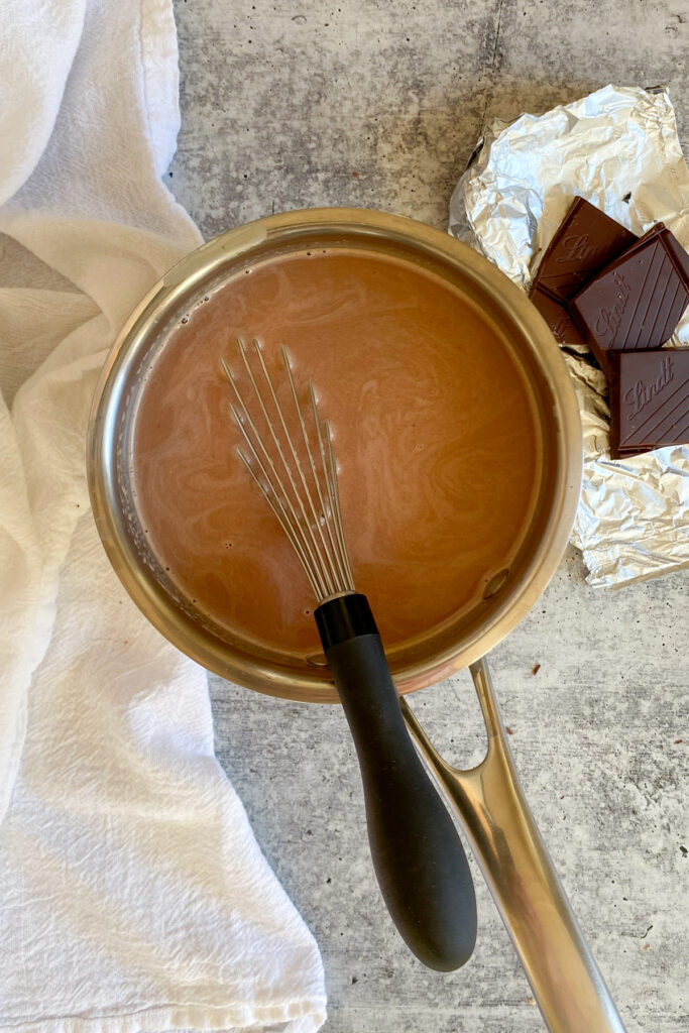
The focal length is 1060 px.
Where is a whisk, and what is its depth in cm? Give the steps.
Pixel: (356, 671)
Edges: (253, 345), (455, 964)
Span in the image = sqrt((455 - 253)^2 + (964 - 345)^2) = 651 px
True span: about 18.9 cm
Distance = focal length * true span / span in the image = 1060 * 18.9 / 651 = 30.8 cm
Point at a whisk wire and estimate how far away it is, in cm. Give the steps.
Pixel: (295, 483)
Edges: (239, 339), (340, 593)
Span in the image = sqrt((340 - 239)^2 + (593 - 339)^2) = 273 px
True span: about 9.4 cm
Distance = focal length * true span / span in the image = 1060 * 9.4 / 273 = 36.5 cm
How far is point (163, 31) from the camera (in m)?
0.422
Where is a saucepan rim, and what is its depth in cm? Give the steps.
Pixel: (169, 303)
Edges: (95, 509), (570, 381)
Span in the image = sqrt((570 - 95)^2 + (509 - 381)^2) = 492 px
True span: about 16.7 cm
Distance = focal length * true span / span in the image = 1060 * 16.7 / 492 = 36.0 cm
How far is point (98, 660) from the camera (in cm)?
42.9
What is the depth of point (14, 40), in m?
0.401
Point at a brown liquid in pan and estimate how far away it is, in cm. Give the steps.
Pixel: (386, 445)
Edges: (138, 495), (532, 402)
Span in the image = sqrt((532 - 138)^2 + (495 - 402)^2) = 405 px
True span: about 14.2 cm
Distance = focal length * true span / span in the image = 1060 * 14.2 / 405 = 37.2 cm
